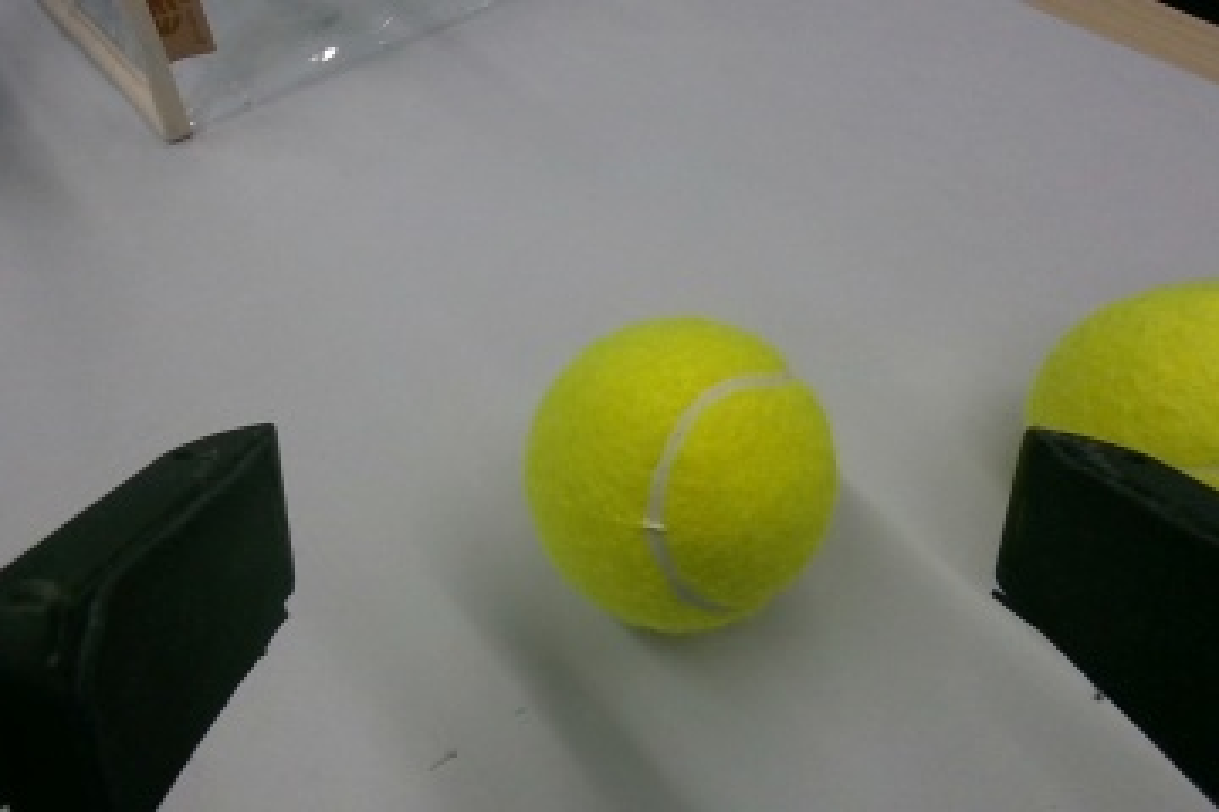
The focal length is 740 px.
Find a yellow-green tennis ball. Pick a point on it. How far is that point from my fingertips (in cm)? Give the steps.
Where the fingertips would meet: at (639, 447), depth: about 11.2 cm
Yellow-green tennis ball: at (678, 465), depth: about 13.1 cm
Forward = object depth - fingertip depth = 13.1 - 11.2 = 1.9 cm
Right of the fingertips: about 0.9 cm
Down from the fingertips: about 0.4 cm
Distance = sqrt(forward^2 + right^2 + down^2) = sqrt(1.9^2 + 0.9^2 + 0.4^2) = 2.1 cm
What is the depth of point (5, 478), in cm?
20.0
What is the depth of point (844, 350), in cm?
22.3
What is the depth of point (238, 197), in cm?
26.3
